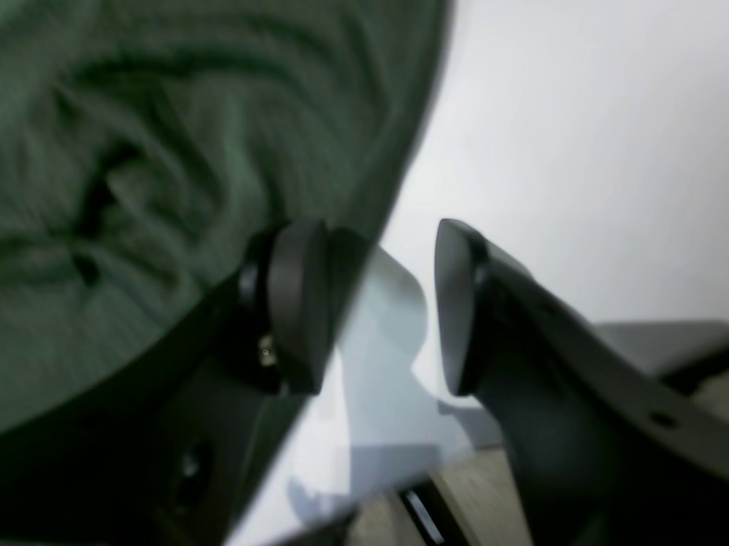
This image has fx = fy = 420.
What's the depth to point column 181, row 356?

Around 7.2 cm.

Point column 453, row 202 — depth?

Around 11.1 cm.

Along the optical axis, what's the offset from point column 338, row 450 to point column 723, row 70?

Around -4.2 cm.

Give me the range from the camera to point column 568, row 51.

Around 9.8 cm.

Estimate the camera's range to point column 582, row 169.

Around 9.8 cm.

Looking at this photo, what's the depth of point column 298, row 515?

Around 13.6 cm.

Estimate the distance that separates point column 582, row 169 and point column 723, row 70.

Around 3.6 cm.

